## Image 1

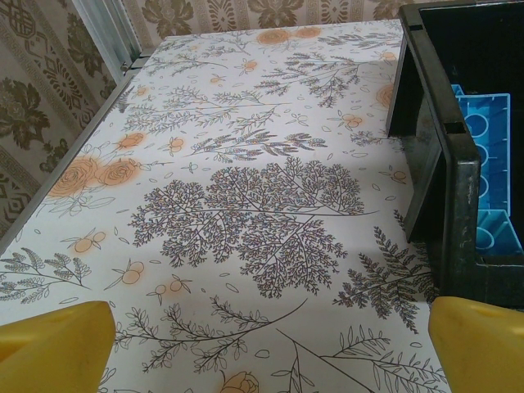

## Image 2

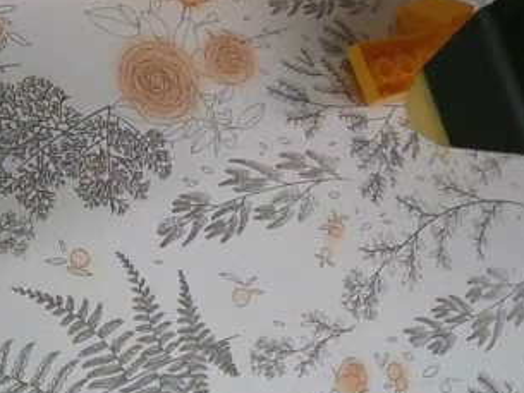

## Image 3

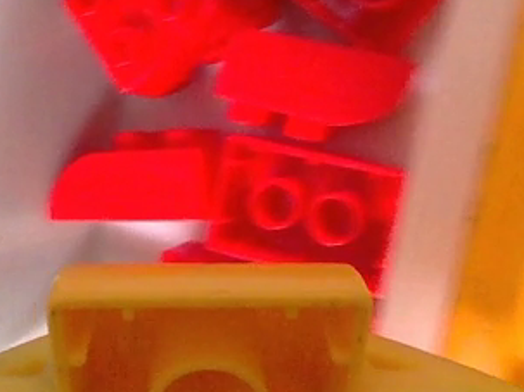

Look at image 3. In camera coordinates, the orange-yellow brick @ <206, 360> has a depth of 7 centimeters.
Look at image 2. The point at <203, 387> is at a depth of 28 centimeters.
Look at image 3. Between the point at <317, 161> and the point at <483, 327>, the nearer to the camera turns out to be the point at <483, 327>.
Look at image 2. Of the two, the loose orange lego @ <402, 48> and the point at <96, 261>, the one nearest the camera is the point at <96, 261>.
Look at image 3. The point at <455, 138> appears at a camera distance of 11 centimeters.
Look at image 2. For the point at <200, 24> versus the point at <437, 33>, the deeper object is the point at <437, 33>.
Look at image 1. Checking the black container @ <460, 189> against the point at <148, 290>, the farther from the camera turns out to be the point at <148, 290>.
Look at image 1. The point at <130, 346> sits 16 centimeters from the camera.
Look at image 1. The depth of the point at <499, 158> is 17 centimeters.
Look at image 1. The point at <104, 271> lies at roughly 20 centimeters from the camera.
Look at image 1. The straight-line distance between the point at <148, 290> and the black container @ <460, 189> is 16 centimeters.
